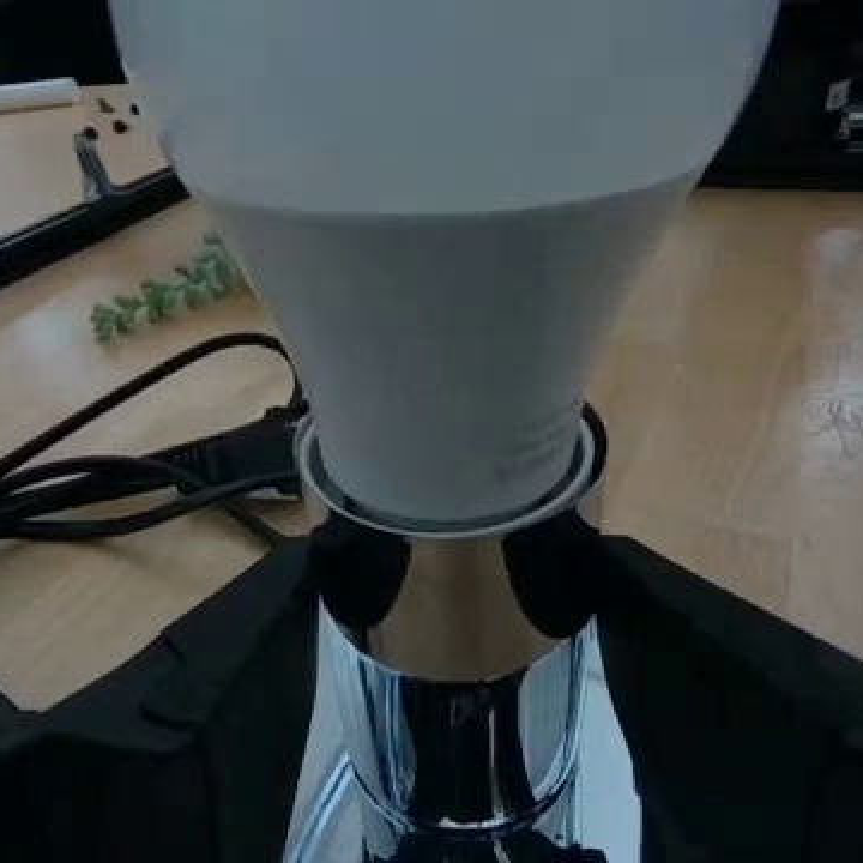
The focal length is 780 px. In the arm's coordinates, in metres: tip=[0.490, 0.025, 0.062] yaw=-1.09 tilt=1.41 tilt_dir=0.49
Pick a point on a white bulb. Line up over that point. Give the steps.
White bulb: pixel (439, 154)
Spot straight below the gripper: (464, 846)
Offset right in the image ≈ -0.002 m
Offset up in the image ≈ -0.027 m (measured in the arm's xy plane; from this camera angle, the point appears above the landing spot)
Image right, in the arm's axes = (cos(yaw), sin(yaw)) = (cos(-1.09), sin(-1.09)) = (0.462, -0.887)
Image up, in the arm's axes = (-sin(yaw), cos(yaw)) = (0.887, 0.462)
Move = offset right × image right + offset up × image up = -0.002 × (0.462, -0.887) + (-0.027) × (0.887, 0.462) = (-0.025, -0.011) m
Goal = tip + move = (0.490, 0.025) + (-0.025, -0.011) = (0.465, 0.014) m
Length of the move = √((-0.025)² + (-0.011)²) = 0.027 m
Lined up to begin with (within 0.02 m)? 0.027 ≥ 0.02, so no
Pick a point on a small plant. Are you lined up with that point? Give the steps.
Small plant: pixel (212, 276)
Spot straight below the gripper: (464, 846)
Offset right in the image ≈ -0.096 m
Offset up in the image ≈ 0.276 m
Image right, in the arm's axes = (cos(yaw), sin(yaw)) = (cos(-1.09), sin(-1.09)) = (0.462, -0.887)
Image up, in the arm's axes = (-sin(yaw), cos(yaw)) = (0.887, 0.462)
Move = offset right × image right + offset up × image up = -0.096 × (0.462, -0.887) + 0.276 × (0.887, 0.462) = (0.200, 0.213) m
Goal = tip + move = (0.490, 0.025) + (0.200, 0.213) = (0.690, 0.238) m
Length of the move = √(0.200² + 0.213²) = 0.292 m
Lined up (within 0.02 m)? 0.292 ≥ 0.02, so no
